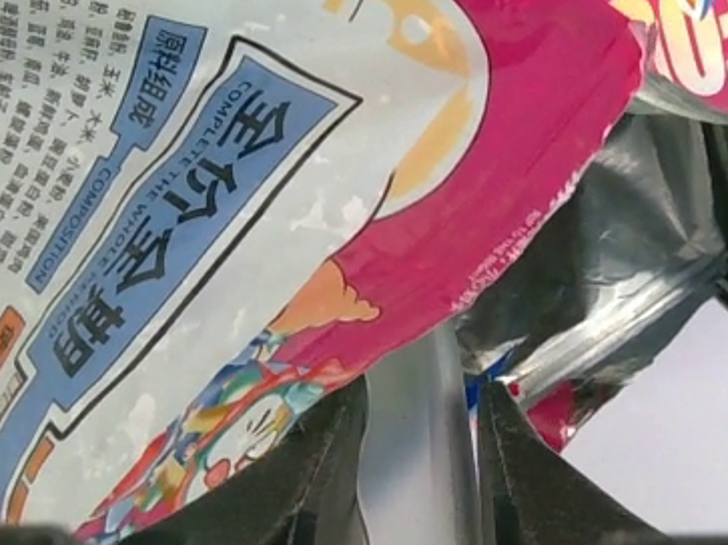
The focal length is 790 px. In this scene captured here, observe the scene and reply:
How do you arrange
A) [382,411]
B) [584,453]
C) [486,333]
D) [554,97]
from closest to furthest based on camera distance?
[554,97], [382,411], [486,333], [584,453]

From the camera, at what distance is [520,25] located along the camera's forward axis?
0.104 meters

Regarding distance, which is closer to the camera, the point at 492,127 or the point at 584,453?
the point at 492,127

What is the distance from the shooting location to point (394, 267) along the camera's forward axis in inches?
4.61

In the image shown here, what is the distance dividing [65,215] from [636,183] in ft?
0.422

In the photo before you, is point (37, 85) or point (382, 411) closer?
point (37, 85)

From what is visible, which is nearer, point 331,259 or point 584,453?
point 331,259

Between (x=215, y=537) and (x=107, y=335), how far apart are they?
5.5 centimetres

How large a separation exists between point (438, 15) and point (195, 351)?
0.061m

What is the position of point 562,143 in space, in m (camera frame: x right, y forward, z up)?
(0.028, 0.110, 0.018)

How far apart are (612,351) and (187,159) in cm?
11.6

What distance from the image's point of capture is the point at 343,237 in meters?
0.116

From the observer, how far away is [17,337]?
128mm

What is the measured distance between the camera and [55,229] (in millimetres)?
124

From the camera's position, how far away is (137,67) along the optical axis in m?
0.113

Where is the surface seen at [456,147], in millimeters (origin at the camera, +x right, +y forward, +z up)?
(13, 112, 18)

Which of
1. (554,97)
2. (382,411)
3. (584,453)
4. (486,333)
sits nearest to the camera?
(554,97)

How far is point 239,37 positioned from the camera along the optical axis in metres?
0.109

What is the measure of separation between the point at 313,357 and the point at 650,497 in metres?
0.669

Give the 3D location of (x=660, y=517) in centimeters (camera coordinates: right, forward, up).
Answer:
(27.7, 70.0, -23.0)

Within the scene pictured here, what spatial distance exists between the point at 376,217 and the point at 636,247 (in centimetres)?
9.9

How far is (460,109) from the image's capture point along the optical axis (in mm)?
110

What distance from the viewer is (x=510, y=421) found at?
0.386 feet
